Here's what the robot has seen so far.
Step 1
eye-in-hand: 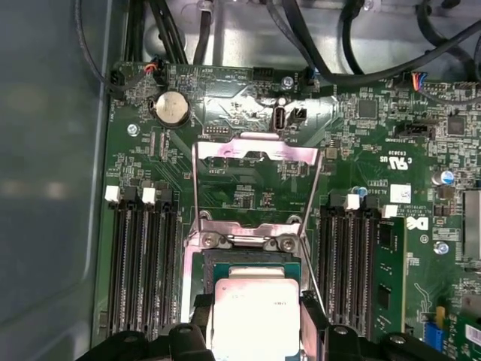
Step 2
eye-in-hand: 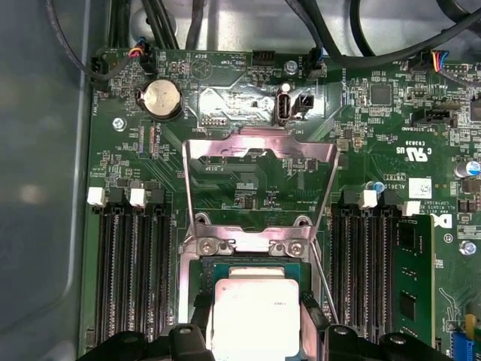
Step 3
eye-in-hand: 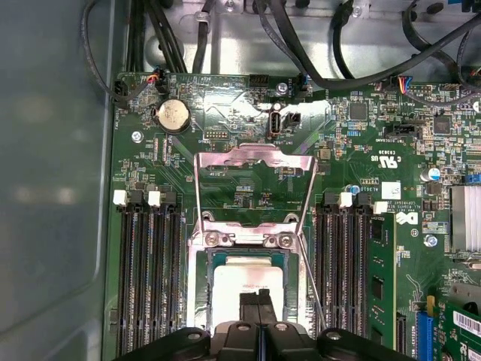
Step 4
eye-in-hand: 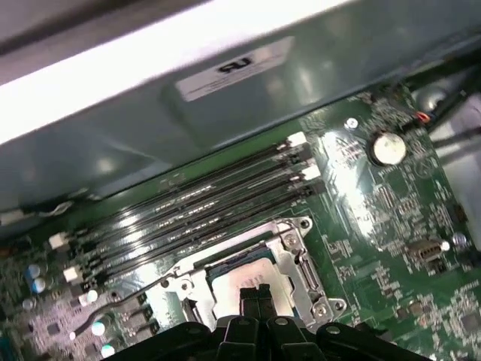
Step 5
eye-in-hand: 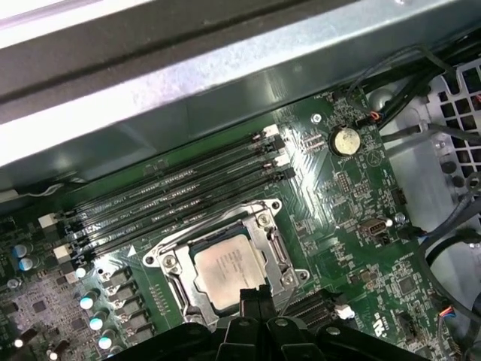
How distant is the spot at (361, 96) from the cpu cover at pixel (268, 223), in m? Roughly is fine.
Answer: About 0.12 metres.
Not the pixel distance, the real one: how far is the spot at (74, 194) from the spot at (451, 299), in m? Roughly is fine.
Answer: About 0.28 metres.
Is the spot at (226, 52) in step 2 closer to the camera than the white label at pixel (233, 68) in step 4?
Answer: No.
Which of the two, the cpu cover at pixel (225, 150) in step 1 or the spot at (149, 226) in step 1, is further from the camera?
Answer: The spot at (149, 226) in step 1.
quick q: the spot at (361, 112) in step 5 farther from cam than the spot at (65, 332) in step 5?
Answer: Yes.
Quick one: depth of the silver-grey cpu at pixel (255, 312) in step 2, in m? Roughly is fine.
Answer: About 0.15 metres.
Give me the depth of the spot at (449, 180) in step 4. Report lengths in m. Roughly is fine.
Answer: About 0.20 metres.
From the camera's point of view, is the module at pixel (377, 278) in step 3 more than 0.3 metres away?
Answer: No.
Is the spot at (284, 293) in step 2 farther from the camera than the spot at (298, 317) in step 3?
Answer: No.
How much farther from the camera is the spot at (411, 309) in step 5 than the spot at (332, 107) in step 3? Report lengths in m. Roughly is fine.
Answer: 0.03 metres.
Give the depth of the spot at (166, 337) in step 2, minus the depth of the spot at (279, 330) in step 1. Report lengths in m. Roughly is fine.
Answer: -0.04 metres.
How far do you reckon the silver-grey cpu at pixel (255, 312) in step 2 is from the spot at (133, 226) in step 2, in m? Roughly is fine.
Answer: About 0.08 metres.
